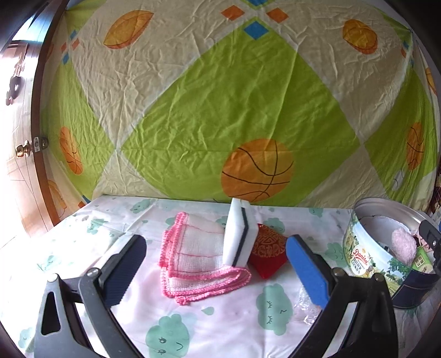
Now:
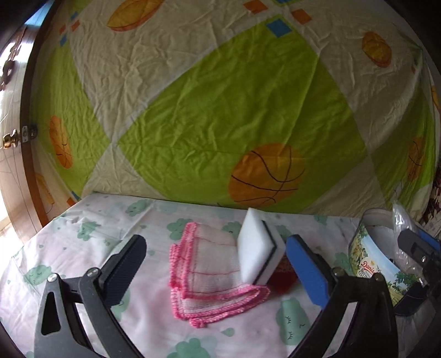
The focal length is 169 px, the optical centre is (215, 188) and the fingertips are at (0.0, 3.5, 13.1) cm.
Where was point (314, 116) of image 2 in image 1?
[297, 110]
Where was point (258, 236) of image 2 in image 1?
[235, 220]
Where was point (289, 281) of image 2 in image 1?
[273, 267]
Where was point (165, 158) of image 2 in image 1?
[163, 160]
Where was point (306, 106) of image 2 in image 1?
[288, 100]
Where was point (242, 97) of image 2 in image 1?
[225, 99]
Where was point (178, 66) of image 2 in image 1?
[168, 77]
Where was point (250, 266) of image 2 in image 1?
[229, 248]
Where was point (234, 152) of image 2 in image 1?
[223, 150]
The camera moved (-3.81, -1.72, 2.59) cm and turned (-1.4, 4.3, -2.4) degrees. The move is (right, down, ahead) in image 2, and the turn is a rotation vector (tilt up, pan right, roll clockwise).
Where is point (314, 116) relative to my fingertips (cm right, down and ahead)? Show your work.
Same point in image 1: (297, 110)
Lens distortion: too large to triangulate
Estimated depth ≈ 23.9 cm
Right of the camera ≈ 17.3 cm
Down from the camera ≈ -12.5 cm
Offset = (right, down, depth) − fingertips = (17.3, -12.5, 23.9) − (0.0, 3.5, 13.1) = (17.3, -16.0, 10.8) cm
Between the fingers? no
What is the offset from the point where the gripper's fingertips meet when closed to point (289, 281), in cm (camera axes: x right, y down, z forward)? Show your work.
Same point in image 1: (273, 267)
Lens distortion: too large to triangulate
Estimated depth ≈ 17.6 cm
Right of the camera ≈ 9.5 cm
Down from the camera ≈ 11.9 cm
Offset = (right, down, depth) − fingertips = (9.5, 11.9, 17.6) − (0.0, 3.5, 13.1) = (9.5, 8.4, 4.5) cm
Between the fingers? no
